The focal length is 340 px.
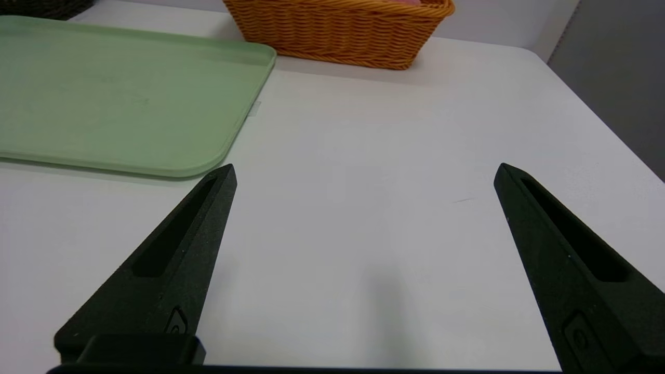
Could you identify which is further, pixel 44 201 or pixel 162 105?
pixel 162 105

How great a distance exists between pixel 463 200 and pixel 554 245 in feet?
0.616

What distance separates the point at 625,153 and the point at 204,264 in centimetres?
42.0

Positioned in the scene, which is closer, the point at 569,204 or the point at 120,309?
the point at 120,309

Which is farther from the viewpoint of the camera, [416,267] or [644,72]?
[644,72]

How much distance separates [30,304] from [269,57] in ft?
1.147

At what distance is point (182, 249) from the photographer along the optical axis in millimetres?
80

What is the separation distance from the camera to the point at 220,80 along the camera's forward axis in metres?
0.373

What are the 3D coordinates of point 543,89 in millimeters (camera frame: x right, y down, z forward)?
(275, -133, 444)

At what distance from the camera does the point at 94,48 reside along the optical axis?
1.331 ft

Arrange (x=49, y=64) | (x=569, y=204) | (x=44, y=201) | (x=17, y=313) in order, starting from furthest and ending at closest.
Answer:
1. (x=49, y=64)
2. (x=569, y=204)
3. (x=44, y=201)
4. (x=17, y=313)

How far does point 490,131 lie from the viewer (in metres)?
0.348

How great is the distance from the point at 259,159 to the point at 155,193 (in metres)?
0.082

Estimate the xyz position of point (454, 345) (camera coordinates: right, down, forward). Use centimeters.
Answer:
(6.3, 8.3, 17.9)

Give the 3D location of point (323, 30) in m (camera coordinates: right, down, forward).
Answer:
(-0.014, -0.194, 0.411)

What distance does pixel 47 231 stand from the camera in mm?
210

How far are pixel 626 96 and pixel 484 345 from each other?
773mm

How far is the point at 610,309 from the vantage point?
0.065 metres

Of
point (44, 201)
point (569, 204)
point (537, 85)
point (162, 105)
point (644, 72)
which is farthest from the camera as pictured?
point (644, 72)

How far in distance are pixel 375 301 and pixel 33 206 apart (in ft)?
0.764

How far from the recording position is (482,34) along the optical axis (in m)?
0.567

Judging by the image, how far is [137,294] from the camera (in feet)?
0.219

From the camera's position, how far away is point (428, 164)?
29.7 cm
